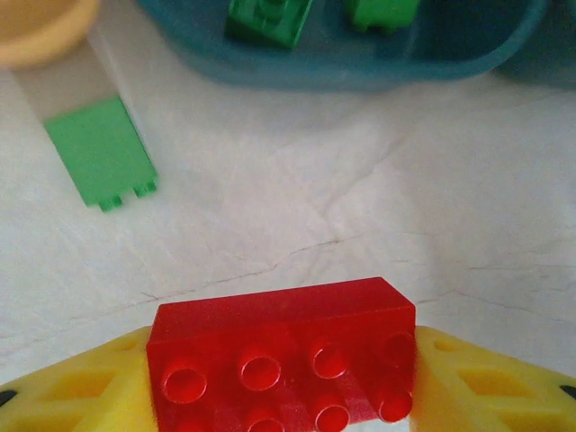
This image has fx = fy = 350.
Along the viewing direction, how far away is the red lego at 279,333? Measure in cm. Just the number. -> 7
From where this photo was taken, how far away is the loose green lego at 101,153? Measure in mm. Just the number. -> 146
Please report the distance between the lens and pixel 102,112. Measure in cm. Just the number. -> 15
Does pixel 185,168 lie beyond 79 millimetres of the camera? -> yes
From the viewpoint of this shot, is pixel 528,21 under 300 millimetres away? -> yes
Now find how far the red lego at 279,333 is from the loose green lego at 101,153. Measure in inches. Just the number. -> 5
